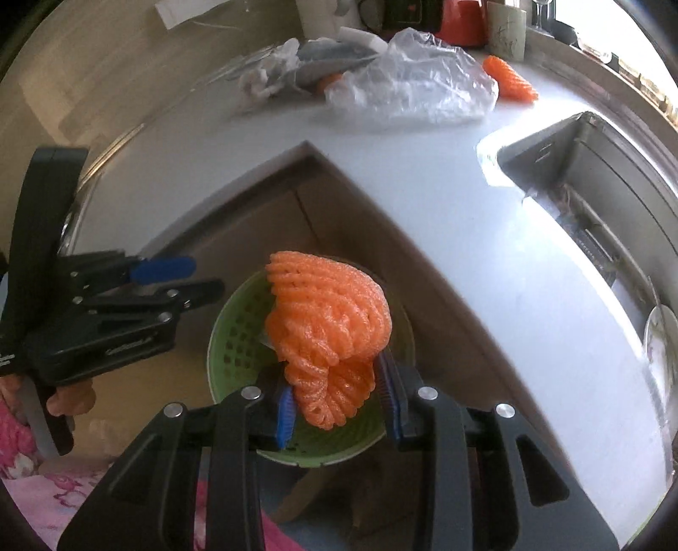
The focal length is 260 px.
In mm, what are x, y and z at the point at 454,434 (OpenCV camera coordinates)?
(32, 43, 58)

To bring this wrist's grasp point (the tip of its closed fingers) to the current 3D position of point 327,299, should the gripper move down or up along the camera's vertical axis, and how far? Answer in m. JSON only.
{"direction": "up", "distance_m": 0.029}

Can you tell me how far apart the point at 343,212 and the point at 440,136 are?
0.483 ft

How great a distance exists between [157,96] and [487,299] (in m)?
0.835

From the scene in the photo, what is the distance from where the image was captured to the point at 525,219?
0.150 metres

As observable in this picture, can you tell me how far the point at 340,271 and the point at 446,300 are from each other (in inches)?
3.06

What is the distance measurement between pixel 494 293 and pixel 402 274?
11.0 cm

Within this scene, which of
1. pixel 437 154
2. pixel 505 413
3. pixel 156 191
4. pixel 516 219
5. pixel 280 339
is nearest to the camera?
pixel 505 413

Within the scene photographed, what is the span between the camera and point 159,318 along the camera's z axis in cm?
11.6

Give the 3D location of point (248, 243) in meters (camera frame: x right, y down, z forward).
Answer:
(-0.110, -0.044, 0.309)

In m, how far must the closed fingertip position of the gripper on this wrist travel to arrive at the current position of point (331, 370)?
0.021

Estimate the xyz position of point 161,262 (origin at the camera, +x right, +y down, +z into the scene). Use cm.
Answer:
(-14.0, -1.3, 17.3)

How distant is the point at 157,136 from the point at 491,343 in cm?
65.1

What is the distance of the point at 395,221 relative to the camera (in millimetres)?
171

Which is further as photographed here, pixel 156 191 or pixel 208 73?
pixel 208 73

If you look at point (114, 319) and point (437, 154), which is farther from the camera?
point (437, 154)

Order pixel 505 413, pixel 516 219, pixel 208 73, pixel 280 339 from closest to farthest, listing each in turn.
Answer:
pixel 505 413 < pixel 280 339 < pixel 516 219 < pixel 208 73

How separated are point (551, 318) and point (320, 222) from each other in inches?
11.51

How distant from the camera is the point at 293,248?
0.359 metres

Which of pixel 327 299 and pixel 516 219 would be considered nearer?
pixel 327 299

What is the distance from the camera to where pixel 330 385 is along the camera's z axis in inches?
4.20

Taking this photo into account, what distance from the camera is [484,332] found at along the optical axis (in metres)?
0.129

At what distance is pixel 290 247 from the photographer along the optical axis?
0.355 metres

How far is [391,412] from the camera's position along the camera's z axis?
76mm

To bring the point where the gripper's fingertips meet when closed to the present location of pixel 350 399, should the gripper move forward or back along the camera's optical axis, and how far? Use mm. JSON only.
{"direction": "back", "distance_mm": 22}

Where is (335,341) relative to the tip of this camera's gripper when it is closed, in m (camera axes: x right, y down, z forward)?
(-0.002, -0.014, -0.037)

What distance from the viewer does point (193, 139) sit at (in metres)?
0.320
